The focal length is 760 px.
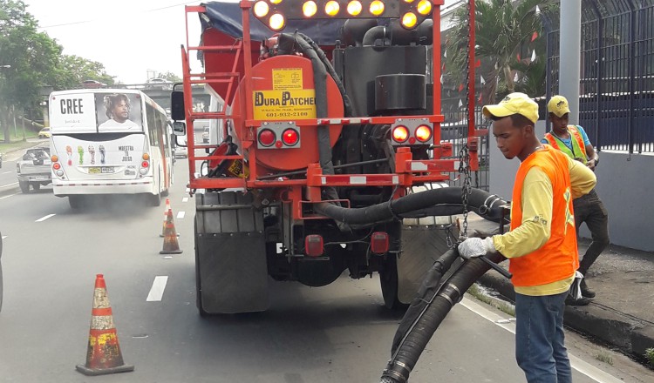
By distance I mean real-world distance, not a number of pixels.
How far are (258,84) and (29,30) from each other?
229 feet

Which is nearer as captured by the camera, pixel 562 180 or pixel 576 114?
pixel 562 180

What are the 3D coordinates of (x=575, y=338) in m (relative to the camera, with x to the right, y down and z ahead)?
(2.28, 1.34, 6.99)

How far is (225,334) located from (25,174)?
22.2 m

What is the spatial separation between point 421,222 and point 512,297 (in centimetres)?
211

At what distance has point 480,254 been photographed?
3.98 meters

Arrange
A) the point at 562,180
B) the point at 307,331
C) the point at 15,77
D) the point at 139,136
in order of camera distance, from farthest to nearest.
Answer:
the point at 15,77 > the point at 139,136 > the point at 307,331 > the point at 562,180

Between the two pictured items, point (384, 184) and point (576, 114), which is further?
point (576, 114)

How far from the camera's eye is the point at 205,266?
675 centimetres

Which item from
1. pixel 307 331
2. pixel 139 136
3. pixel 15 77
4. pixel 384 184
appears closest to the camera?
pixel 384 184

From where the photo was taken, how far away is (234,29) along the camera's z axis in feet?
24.8

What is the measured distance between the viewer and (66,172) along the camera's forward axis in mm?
19125

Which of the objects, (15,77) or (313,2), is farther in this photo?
(15,77)

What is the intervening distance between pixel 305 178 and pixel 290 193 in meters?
0.18

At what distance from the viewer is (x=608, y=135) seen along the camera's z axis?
36.9ft

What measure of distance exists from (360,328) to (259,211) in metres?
1.53

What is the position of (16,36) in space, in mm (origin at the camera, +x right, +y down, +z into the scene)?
(-27940, -13911, 68750)

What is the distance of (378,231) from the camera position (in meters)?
6.41

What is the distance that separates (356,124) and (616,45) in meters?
6.08

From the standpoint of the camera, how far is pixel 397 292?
725 cm

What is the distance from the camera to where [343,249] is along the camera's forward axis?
22.7 feet

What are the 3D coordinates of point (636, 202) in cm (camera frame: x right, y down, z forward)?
(418, 15, 1034)

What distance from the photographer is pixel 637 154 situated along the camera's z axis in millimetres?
10383
